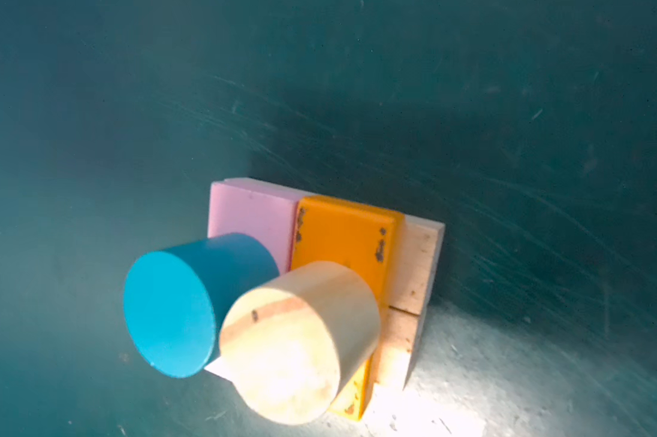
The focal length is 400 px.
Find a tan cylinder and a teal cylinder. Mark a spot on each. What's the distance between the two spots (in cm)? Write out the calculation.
Tan cylinder: pixel (303, 327), depth ≈ 8.3 cm
Teal cylinder: pixel (187, 282), depth ≈ 9.2 cm
Gap across the image ≈ 2.8 cm
Depth gap = 9.2 - 8.3 = 0.9 cm
Total distance = √(gap across the image² + depth gap²) = √(2.8² + 0.9²) = 2.9 cm
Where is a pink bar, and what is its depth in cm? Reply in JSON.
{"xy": [251, 207], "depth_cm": 11.8}
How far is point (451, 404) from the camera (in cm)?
13.4
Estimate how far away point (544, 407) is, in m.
0.123
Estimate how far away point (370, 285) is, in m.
0.108
